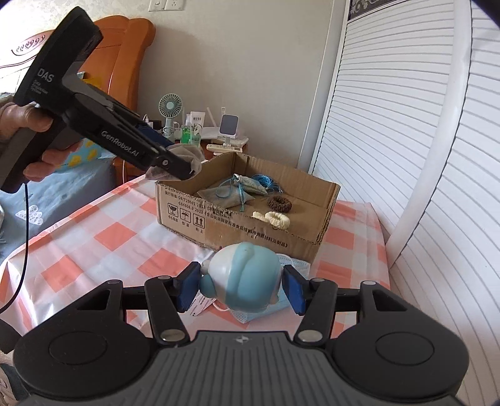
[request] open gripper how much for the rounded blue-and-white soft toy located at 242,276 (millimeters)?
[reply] My estimate is 45 millimeters.
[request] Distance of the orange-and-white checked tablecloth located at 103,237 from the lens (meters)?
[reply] 0.327 meters, roughly.
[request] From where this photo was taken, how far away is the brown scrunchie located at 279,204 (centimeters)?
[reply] 43.6 centimeters from the camera.
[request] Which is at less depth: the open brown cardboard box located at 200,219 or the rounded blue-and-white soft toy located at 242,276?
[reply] That would be the rounded blue-and-white soft toy.
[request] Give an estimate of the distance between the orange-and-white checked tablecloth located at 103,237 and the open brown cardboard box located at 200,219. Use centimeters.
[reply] About 16.8 centimeters apart.
